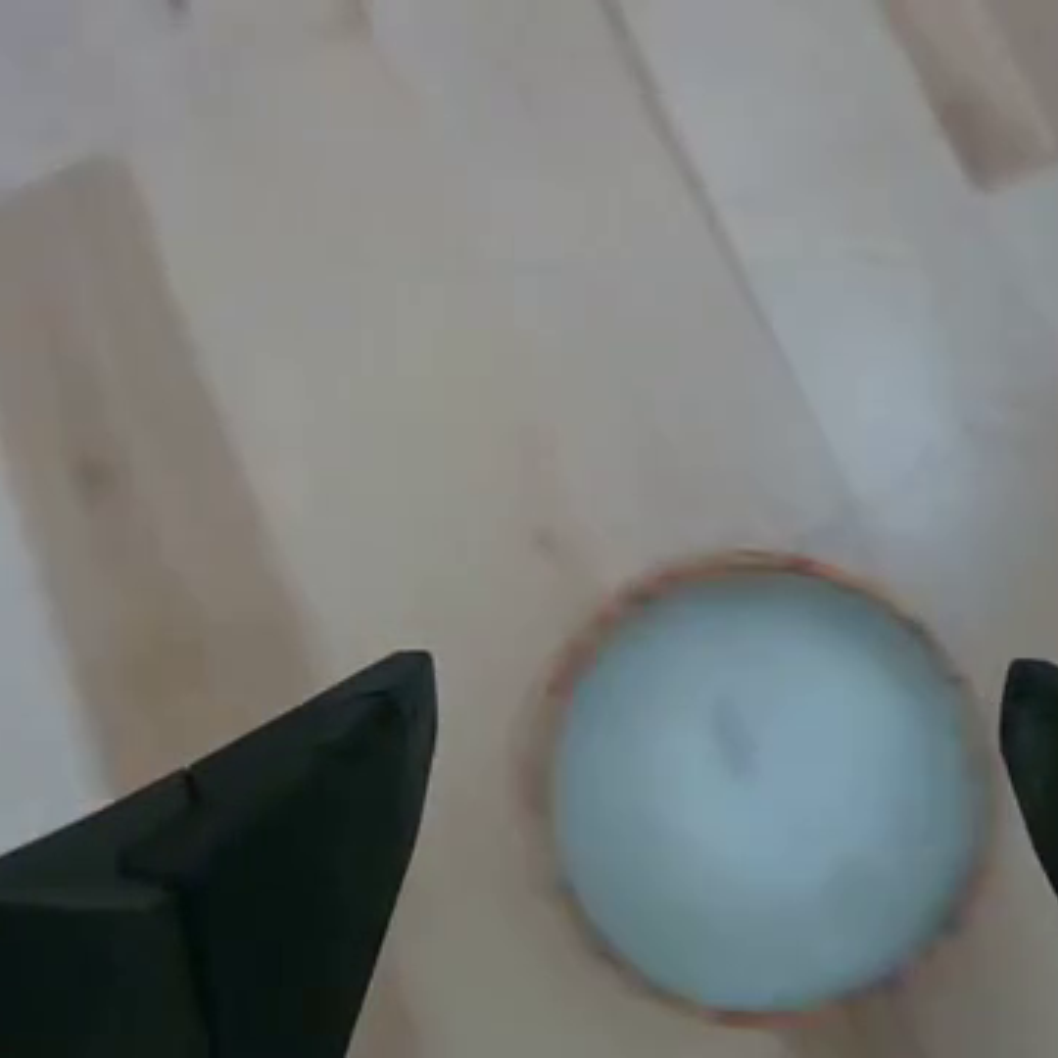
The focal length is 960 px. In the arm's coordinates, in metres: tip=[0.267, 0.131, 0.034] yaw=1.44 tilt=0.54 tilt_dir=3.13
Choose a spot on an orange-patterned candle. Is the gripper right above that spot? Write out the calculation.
Orange-patterned candle: at (765, 780)
Going straight down, the gripper lands at: (721, 697)
Offset right in the image ≈ 0.007 m
Offset up in the image ≈ -0.011 m
Image right, in the arm's axes = (cos(yaw), sin(yaw)) = (cos(1.44), sin(1.44)) = (0.130, 0.991)
Image up, in the arm's axes = (-sin(yaw), cos(yaw)) = (-0.991, 0.130)
Move = offset right * image right + offset up * image up = 0.007 * (0.130, 0.991) + (-0.011) * (-0.991, 0.130) = (0.012, 0.006) m
Target = tip + move = (0.267, 0.131) + (0.012, 0.006) = (0.279, 0.137) m
Length of the move = sqrt(0.012^2 + 0.006^2) = 0.013 m
Lined up (within 0.02 m)? 0.013 < 0.02, so yes
